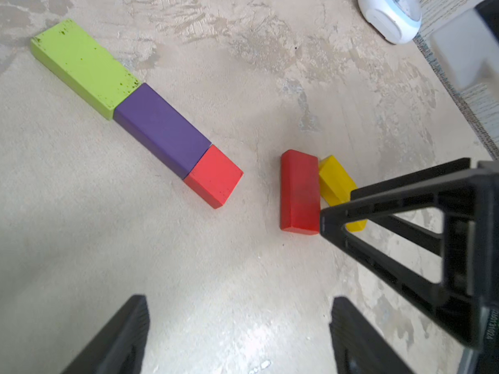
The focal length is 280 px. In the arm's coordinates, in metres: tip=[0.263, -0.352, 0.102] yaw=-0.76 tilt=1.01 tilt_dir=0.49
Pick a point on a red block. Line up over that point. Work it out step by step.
Red block: at (299, 191)
Where the gripper would land: (179, 307)
Error right in the picture ~ 0.088 m
Error up in the picture ~ 0.077 m
Picture right, in the arm's axes = (cos(yaw), sin(yaw)) = (cos(-0.76), sin(-0.76)) = (0.725, -0.689)
Picture up, in the arm's axes = (-sin(yaw), cos(yaw)) = (0.689, 0.725)
Move = error right * picture right + error up * picture up = 0.088 * (0.725, -0.689) + 0.077 * (0.689, 0.725) = (0.117, -0.005) m
Goal = tip + move = (0.263, -0.352) + (0.117, -0.005) = (0.380, -0.357) m
Length of the move = sqrt(0.117**2 + (-0.005)**2) = 0.117 m
Lined up to begin with (within 0.02 m)? 0.117 >= 0.02, so no
